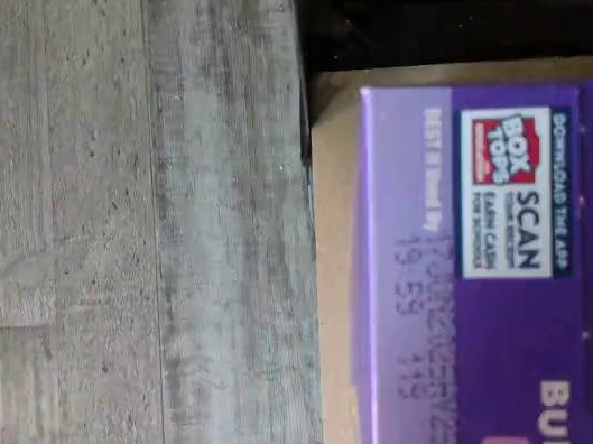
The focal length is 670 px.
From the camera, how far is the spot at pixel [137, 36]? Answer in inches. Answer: about 15.1 inches
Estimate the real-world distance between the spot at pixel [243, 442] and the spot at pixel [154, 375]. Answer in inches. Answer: about 2.4 inches
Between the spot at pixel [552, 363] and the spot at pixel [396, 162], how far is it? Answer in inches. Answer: about 1.4 inches
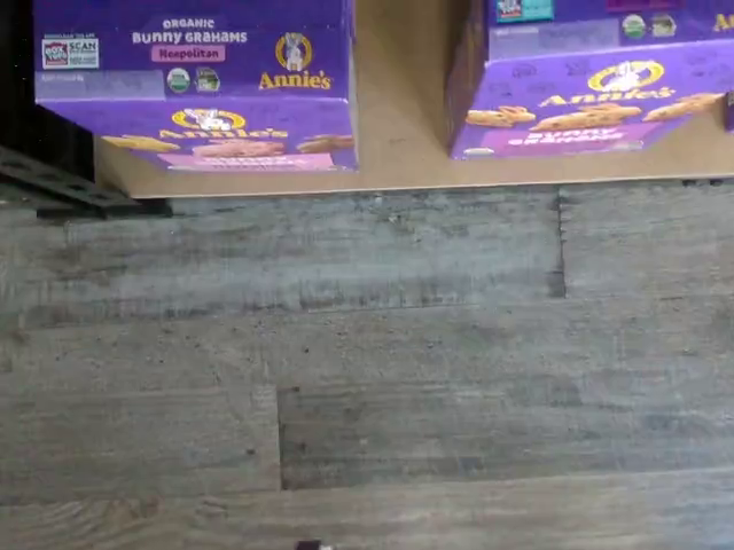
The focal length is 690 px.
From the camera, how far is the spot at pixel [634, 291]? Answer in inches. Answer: about 22.2 inches
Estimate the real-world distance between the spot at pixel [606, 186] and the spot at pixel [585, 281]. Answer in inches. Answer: about 3.1 inches
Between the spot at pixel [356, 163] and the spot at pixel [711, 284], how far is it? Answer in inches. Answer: about 12.3 inches
